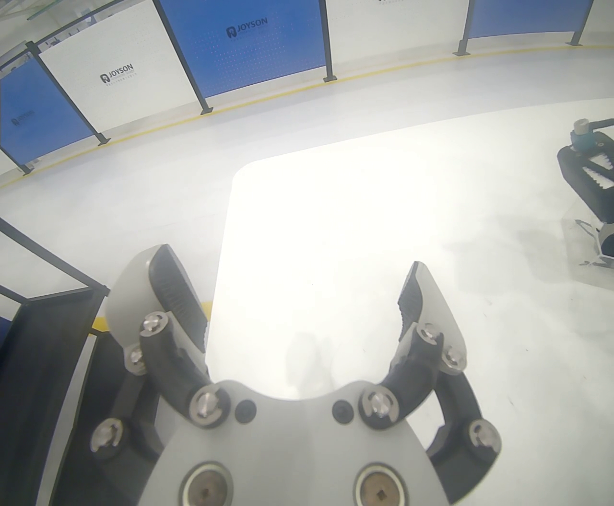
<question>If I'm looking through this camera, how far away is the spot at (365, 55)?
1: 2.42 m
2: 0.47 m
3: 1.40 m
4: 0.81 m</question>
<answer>1</answer>
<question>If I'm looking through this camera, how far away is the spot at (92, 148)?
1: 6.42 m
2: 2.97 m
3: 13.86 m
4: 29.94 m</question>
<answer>2</answer>
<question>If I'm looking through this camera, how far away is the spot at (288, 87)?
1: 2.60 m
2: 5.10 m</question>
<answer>1</answer>
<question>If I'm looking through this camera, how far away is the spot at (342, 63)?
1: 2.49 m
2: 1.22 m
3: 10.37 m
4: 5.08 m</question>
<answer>1</answer>
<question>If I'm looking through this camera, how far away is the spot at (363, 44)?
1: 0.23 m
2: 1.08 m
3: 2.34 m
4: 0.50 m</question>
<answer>3</answer>
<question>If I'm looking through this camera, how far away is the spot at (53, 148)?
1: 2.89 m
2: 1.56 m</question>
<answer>1</answer>
